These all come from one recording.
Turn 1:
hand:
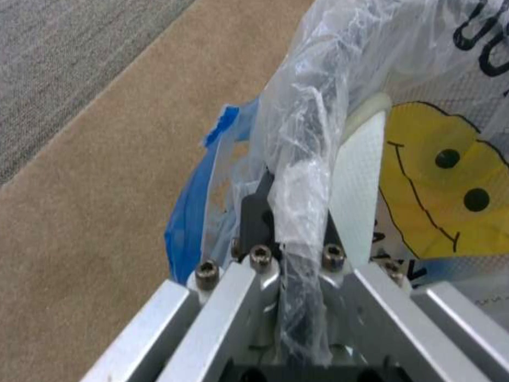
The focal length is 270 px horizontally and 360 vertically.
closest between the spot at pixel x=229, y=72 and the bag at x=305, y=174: the bag at x=305, y=174
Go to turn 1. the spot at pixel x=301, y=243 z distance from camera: 9.4 cm
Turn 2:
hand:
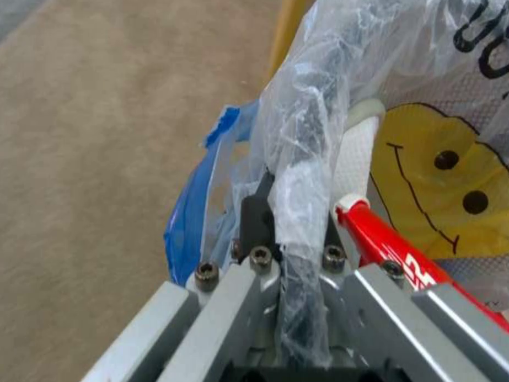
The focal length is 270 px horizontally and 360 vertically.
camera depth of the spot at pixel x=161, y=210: 47.5 cm
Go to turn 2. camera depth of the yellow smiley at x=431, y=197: 21.4 cm
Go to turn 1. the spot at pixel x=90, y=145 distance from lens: 45.0 cm
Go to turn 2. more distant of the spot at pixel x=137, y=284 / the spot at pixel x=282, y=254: the spot at pixel x=137, y=284
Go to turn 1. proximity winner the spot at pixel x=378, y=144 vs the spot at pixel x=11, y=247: the spot at pixel x=378, y=144
